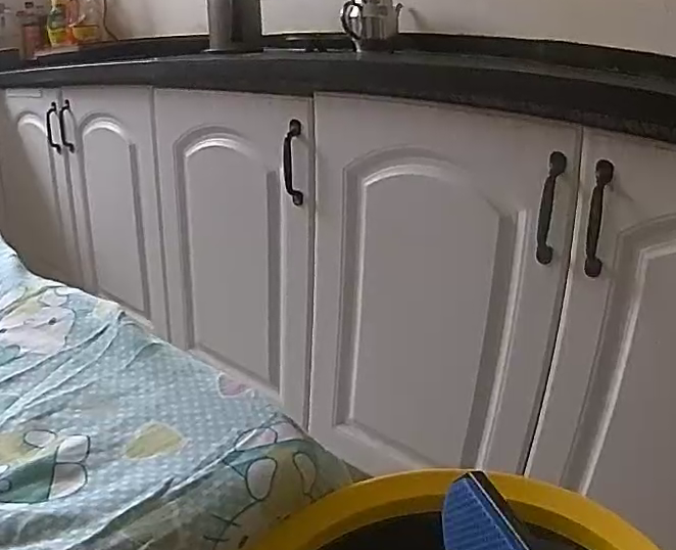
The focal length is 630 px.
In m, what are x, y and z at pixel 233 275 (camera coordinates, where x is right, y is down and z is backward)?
(-0.184, 0.001, -1.091)

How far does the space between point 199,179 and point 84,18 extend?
3.831 feet

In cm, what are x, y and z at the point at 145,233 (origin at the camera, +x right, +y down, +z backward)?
(-39.3, -8.7, -124.3)

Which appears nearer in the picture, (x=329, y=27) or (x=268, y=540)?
(x=268, y=540)

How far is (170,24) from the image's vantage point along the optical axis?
6.029 ft

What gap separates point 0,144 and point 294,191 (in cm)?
117.0

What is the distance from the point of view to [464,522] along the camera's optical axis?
0.108 meters

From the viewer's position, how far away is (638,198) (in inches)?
24.10

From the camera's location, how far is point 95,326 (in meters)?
0.442

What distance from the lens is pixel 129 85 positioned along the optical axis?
1.140 meters

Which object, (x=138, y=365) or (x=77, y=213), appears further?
(x=77, y=213)

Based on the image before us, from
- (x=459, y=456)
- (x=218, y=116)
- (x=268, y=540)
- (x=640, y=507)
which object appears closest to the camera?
(x=268, y=540)

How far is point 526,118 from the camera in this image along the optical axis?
2.212ft

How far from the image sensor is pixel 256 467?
0.323 m

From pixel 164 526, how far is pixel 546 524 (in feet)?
0.792

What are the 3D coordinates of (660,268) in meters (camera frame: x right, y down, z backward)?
(0.353, -0.011, -0.615)

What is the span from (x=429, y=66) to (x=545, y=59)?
1.855 ft

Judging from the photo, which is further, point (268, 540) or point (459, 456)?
point (459, 456)

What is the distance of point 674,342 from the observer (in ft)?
2.038

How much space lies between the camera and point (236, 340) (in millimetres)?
1139

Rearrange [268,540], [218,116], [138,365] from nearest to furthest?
[268,540] < [138,365] < [218,116]

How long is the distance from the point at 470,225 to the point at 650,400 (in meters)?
0.304

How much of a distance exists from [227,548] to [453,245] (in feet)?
1.851
